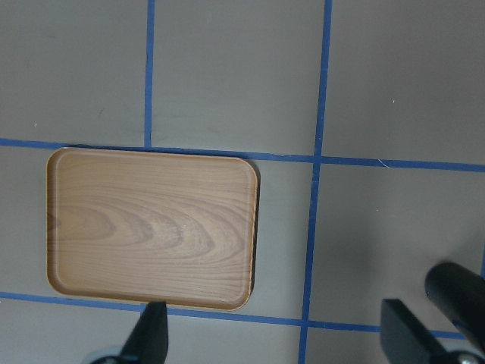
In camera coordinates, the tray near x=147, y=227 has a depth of 20.4 in.
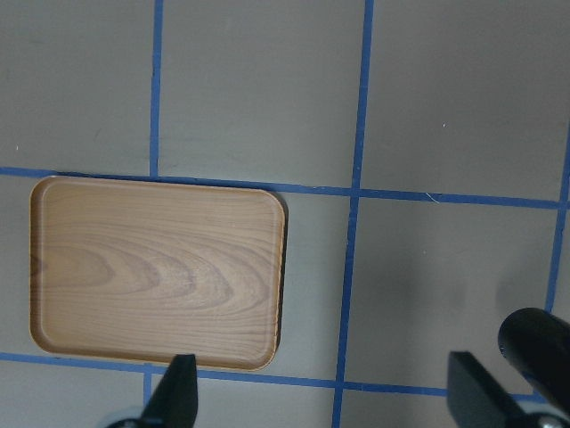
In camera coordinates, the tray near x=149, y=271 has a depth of 20.1 in.
